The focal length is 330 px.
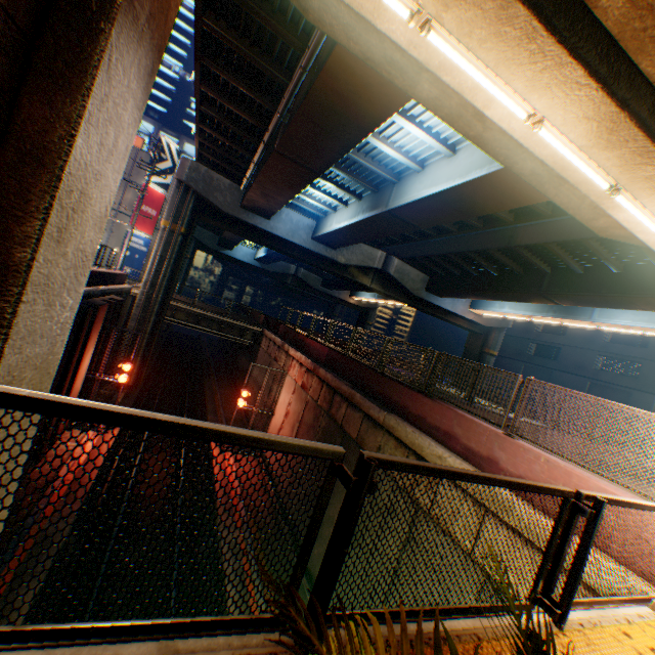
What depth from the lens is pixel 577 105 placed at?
193 inches

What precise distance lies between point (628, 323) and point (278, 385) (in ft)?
68.8

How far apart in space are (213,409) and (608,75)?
931 inches

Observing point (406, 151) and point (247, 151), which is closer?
point (406, 151)

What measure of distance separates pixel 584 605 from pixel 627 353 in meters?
39.1

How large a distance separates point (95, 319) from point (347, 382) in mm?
10332

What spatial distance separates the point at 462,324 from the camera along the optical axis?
3275cm

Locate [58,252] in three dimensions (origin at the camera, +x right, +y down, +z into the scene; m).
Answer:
(-2.34, -0.65, 2.85)

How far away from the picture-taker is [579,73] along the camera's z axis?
14.5 ft

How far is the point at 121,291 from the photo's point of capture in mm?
19297

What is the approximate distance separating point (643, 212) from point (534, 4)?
509cm

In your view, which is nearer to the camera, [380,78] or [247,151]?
[380,78]

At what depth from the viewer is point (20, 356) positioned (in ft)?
9.20

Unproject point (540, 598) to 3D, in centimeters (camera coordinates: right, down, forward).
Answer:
(196, 249, 301)

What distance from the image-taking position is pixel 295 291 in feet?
224

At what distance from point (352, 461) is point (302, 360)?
688cm

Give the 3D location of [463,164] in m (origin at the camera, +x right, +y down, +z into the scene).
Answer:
(4.49, -5.41, 10.85)

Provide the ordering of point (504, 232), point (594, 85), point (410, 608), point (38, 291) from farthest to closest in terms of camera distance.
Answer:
point (504, 232) > point (594, 85) > point (38, 291) > point (410, 608)

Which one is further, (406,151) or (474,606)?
(406,151)

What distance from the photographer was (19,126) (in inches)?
93.5

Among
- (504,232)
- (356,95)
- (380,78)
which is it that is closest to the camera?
(380,78)

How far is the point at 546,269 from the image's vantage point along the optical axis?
19.0 m

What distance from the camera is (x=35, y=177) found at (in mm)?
2443
